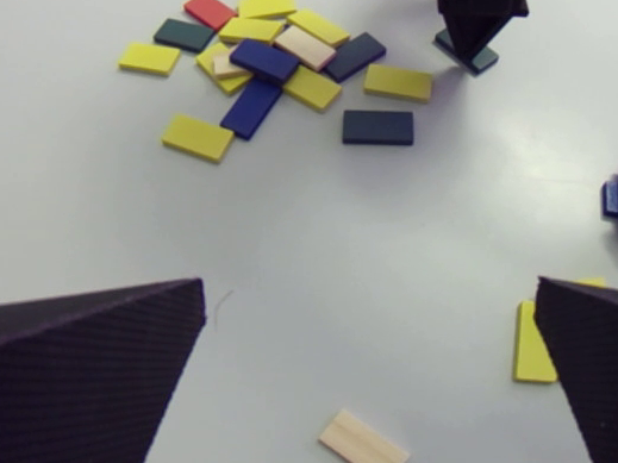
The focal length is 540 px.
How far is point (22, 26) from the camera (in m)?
0.378
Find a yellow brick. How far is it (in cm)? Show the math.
Position in the image: (397, 82)
Endpoints: (366, 77), (431, 89)
Span in the image = √((431 - 366)² + (89 - 77)²) = 66 px
True span ≈ 4.2 cm
Depth = focal length · true span / span in the image = 540 · 4.2 / 66 = 34.4 cm
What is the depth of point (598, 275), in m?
0.278
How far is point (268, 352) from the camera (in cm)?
25.3
